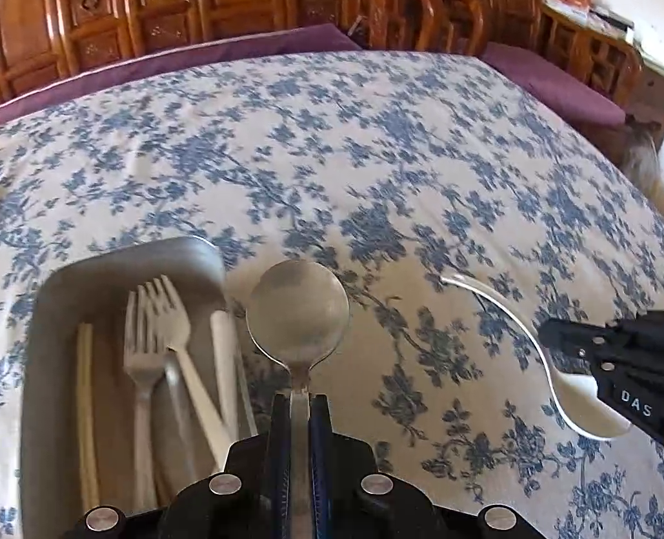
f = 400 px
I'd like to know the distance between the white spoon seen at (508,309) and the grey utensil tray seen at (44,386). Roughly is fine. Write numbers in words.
thirty-one centimetres
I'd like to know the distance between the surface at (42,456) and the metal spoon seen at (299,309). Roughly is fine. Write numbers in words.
sixteen centimetres
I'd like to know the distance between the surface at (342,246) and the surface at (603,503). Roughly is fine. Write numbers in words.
twenty-seven centimetres
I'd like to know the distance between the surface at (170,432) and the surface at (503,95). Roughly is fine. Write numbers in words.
sixty-five centimetres
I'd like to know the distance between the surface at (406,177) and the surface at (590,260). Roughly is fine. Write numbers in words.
twenty centimetres
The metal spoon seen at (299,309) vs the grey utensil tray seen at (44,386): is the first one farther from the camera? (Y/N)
N
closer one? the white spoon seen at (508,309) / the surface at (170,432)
the surface at (170,432)
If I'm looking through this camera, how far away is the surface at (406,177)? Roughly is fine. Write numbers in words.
thirty-seven centimetres
